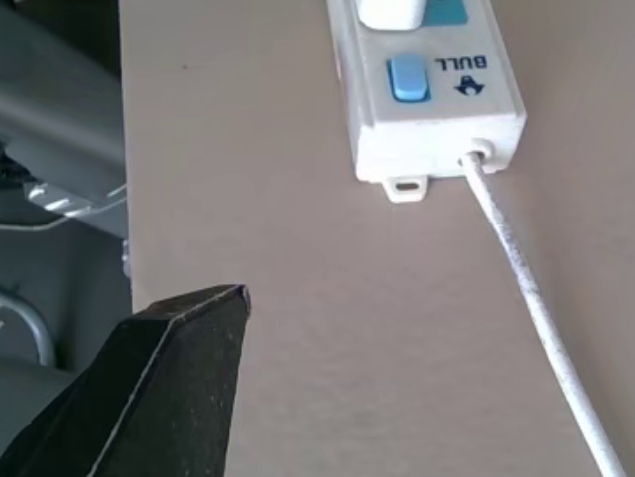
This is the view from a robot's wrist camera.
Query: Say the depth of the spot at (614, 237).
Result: 0.253 m.
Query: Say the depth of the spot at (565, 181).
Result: 0.265 m.
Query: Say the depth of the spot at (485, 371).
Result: 0.224 m.
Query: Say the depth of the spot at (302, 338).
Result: 0.231 m.
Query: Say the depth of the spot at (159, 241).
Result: 0.248 m.
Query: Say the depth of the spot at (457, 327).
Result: 0.233 m.
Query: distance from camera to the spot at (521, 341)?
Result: 0.230 m.
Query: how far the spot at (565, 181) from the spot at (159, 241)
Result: 0.153 m.
